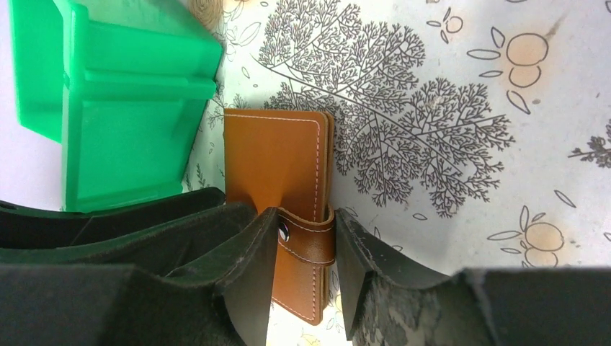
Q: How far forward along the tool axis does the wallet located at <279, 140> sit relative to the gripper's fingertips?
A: 0.027 m
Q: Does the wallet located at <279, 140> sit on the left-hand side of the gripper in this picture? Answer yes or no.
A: yes
